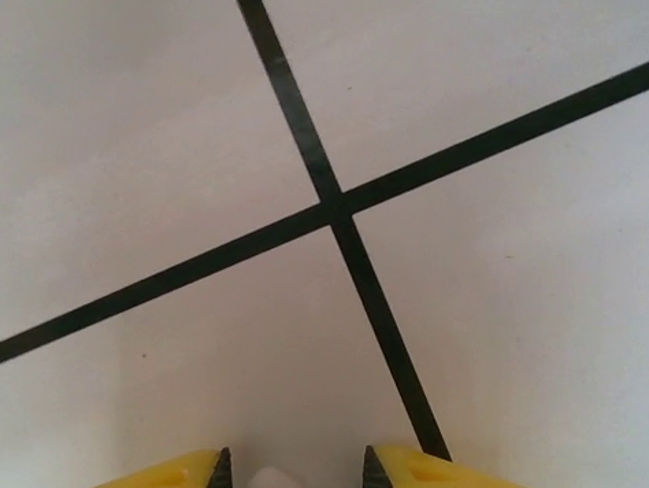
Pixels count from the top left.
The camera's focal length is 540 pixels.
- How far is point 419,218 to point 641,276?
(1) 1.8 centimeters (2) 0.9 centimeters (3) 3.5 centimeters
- (3) 3.5 centimeters
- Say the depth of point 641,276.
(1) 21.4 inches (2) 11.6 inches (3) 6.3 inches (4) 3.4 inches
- (4) 3.4 inches
